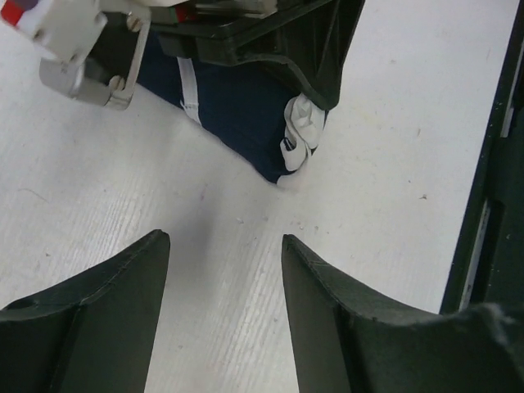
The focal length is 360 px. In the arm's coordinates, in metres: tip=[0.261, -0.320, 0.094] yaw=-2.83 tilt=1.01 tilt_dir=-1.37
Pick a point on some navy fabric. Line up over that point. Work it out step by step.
Navy fabric: at (243, 97)
Where the gripper would land: (205, 241)
Error right in the image ≈ 0.021 m
Error up in the image ≈ 0.093 m
Image right, in the arm's axes = (cos(yaw), sin(yaw)) = (cos(-2.83), sin(-2.83)) = (-0.952, -0.307)
Image up, in the arm's axes = (-sin(yaw), cos(yaw)) = (0.307, -0.952)
Move = error right * image right + error up * image up = 0.021 * (-0.952, -0.307) + 0.093 * (0.307, -0.952) = (0.009, -0.095) m
Goal = tip + move = (0.261, -0.320) + (0.009, -0.095) = (0.270, -0.415) m
Length of the move = sqrt(0.009^2 + (-0.095)^2) = 0.095 m
Lined up before the move (within 0.02 m)? 0.095 >= 0.02, so no
